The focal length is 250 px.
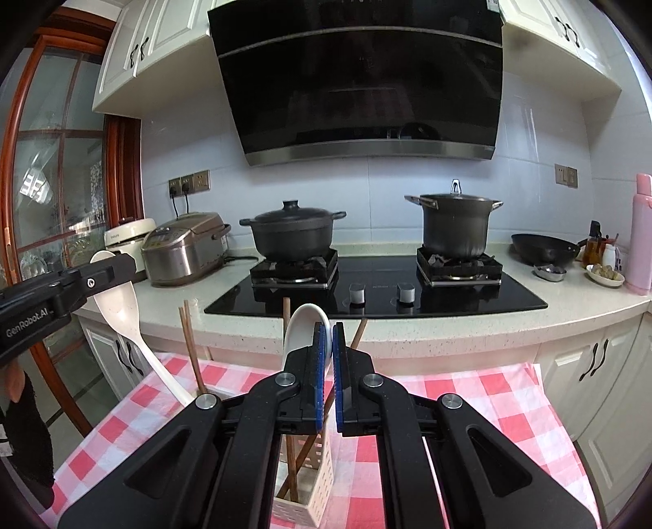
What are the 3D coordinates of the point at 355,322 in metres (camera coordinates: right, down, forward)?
(0.053, 0.100, 0.459)

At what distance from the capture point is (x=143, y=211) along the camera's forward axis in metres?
1.077

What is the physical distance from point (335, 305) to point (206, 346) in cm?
30.6

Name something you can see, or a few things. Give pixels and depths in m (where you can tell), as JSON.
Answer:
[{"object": "counter", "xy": [408, 326], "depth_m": 0.430}, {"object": "pink-and-white checked tablecloth", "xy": [469, 399]}, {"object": "basket", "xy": [304, 488]}]

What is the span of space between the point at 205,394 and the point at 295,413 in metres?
0.029

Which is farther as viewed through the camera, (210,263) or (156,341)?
(210,263)

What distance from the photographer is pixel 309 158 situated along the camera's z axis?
81.6cm

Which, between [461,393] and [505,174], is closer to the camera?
[461,393]

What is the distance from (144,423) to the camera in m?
0.297

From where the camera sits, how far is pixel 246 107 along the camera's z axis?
2.215ft

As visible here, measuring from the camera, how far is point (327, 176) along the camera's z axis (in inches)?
35.90

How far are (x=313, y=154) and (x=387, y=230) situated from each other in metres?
0.395

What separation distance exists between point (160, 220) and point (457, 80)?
1416 mm

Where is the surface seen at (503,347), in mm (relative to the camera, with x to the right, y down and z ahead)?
(325, 145, 368)

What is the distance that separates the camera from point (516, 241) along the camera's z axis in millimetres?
743

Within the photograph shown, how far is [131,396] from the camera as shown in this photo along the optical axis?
35.5 cm

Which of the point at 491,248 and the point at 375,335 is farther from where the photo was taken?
the point at 491,248

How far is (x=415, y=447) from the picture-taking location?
4.8 cm
